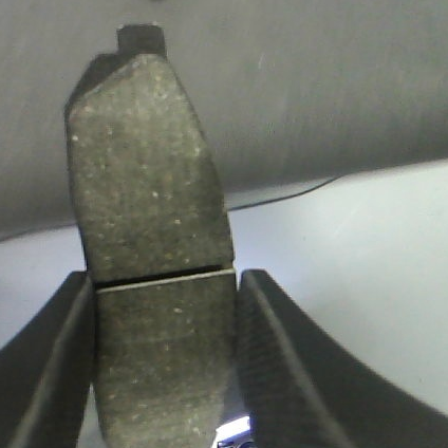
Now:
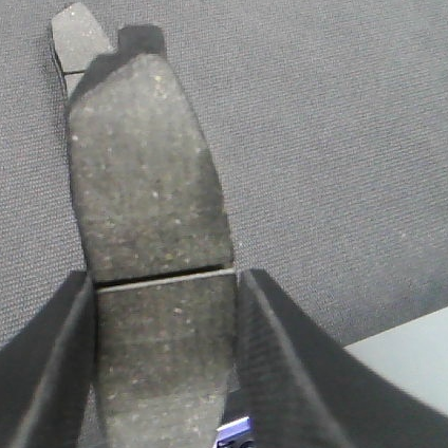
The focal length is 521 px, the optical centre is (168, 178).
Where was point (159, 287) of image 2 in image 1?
moved
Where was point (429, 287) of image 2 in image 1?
[418, 120]
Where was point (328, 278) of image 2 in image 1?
[330, 98]
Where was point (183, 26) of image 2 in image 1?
out of view
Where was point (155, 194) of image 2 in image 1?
moved
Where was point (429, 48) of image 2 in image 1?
out of view
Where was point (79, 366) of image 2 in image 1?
on the gripper
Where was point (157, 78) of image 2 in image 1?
moved
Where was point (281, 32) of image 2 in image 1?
out of view
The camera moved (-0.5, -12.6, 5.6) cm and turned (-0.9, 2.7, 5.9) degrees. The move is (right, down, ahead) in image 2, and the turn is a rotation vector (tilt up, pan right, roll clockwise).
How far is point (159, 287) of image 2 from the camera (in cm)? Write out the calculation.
Match in image 1: it moved, so can't triangulate
Estimated depth ≈ 11.8 cm
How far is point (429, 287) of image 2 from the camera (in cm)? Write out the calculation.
Match in image 1: (418, 120)
Lens distortion: small
Without the rotation = (418, 120) rotated by (0.9, -2.7, -5.9) degrees = (382, 89)
Disparity in y = 89 - 287 = -198 px
Pixels from centre = 89 - 178 = -89 px
Depth = (focal length * move down - pixels from centre * move ahead) / disparity = (521 * (-12.6) - (-89) * 5.6) / (-198) = (-6564.6 - (-498.4)) / (-198) = -6066.2 / (-198) = 30.6 cm
